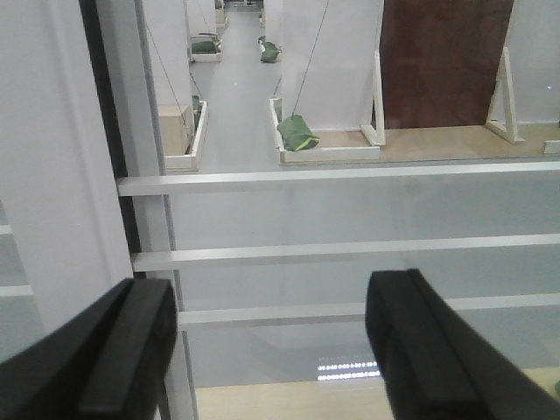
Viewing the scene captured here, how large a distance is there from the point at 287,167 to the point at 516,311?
0.813ft

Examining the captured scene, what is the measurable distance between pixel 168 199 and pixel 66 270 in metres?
0.097

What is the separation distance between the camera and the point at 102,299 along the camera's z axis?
0.101m

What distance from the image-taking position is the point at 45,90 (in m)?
0.278

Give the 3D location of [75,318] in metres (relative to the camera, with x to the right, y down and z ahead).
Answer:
(-0.041, 0.028, 0.095)

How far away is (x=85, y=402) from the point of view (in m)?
0.076

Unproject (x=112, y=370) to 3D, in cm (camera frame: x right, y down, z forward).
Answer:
(-2.9, 3.4, 8.2)

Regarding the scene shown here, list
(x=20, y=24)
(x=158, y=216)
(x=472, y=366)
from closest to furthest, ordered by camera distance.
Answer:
(x=472, y=366) → (x=20, y=24) → (x=158, y=216)

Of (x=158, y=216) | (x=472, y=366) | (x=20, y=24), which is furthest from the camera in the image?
(x=158, y=216)

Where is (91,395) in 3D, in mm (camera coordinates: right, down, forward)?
(-31, 36, 77)

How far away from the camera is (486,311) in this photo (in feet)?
1.289

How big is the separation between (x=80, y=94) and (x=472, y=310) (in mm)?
365

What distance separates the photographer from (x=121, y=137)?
32.2 centimetres

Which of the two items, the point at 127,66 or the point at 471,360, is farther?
the point at 127,66

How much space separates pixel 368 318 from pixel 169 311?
0.168 feet

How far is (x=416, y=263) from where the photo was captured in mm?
369

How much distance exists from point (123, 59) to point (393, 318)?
10.39 inches

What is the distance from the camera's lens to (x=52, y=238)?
0.328 meters

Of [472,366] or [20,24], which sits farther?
[20,24]

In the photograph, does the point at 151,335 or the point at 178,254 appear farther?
the point at 178,254

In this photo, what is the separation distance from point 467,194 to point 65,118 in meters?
0.299

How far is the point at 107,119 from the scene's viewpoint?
0.303 metres

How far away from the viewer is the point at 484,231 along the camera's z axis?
0.357 metres
